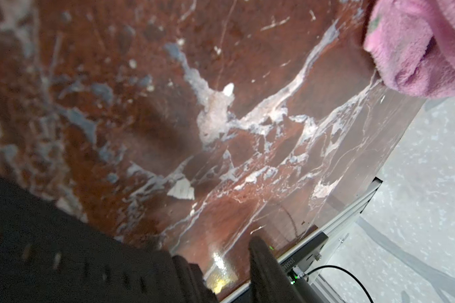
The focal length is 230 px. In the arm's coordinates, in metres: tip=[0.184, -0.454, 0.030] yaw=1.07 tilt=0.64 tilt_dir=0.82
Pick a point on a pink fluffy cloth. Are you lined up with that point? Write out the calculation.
Pink fluffy cloth: at (446, 39)
Where the gripper would land if it went straight down: (186, 219)
Gap right in the image ≈ 0.131 m
Gap up in the image ≈ 0.063 m
Image right, in the arm's axes = (cos(yaw), sin(yaw)) = (cos(1.07), sin(1.07)) = (0.480, 0.877)
Image up, in the arm's axes = (-sin(yaw), cos(yaw)) = (-0.877, 0.480)
Move = gap right * image right + gap up * image up = 0.131 * (0.480, 0.877) + 0.063 * (-0.877, 0.480) = (0.008, 0.145) m
New position = tip + move = (0.184, -0.454) + (0.008, 0.145) = (0.192, -0.309) m
Distance to move = sqrt(0.008^2 + 0.145^2) = 0.145 m
Lined up (within 0.02 m)? 0.145 >= 0.02, so no
